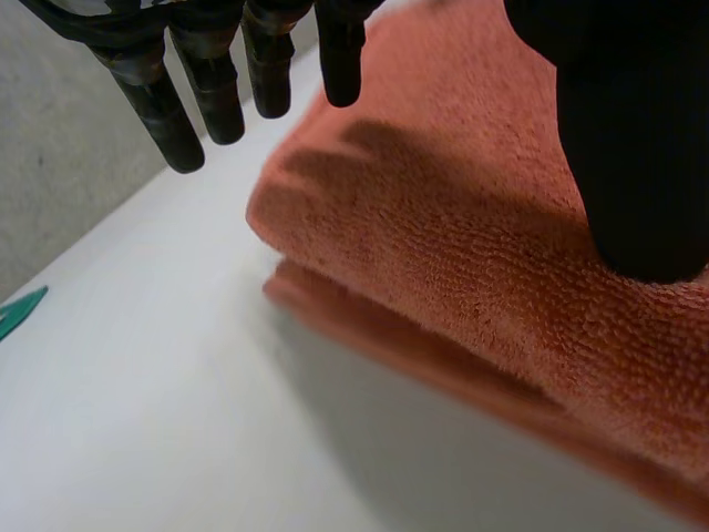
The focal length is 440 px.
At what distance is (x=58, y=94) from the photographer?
53.8cm

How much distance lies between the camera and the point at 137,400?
232 millimetres

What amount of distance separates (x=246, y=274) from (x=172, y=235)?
0.163 m

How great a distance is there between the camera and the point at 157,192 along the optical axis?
0.546m

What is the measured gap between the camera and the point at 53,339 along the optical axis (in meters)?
0.365

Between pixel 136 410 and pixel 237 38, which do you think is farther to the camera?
pixel 237 38

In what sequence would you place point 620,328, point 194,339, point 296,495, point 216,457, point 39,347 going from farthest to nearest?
point 39,347
point 194,339
point 216,457
point 296,495
point 620,328

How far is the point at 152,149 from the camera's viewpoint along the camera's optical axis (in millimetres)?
613

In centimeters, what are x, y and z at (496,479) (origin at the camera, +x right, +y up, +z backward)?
(3.8, -5.7, -11.7)

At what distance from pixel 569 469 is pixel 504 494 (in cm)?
1.8

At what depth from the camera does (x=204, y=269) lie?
0.304m

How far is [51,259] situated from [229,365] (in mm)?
517

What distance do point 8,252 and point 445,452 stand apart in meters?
0.647

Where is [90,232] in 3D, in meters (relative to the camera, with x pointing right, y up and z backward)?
(-0.363, 0.051, -0.591)

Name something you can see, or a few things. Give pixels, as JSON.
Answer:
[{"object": "towel", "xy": [466, 221]}]

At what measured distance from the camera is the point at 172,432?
19.9 centimetres

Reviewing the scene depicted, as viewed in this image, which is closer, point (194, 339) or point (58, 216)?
point (194, 339)

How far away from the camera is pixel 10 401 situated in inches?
12.50
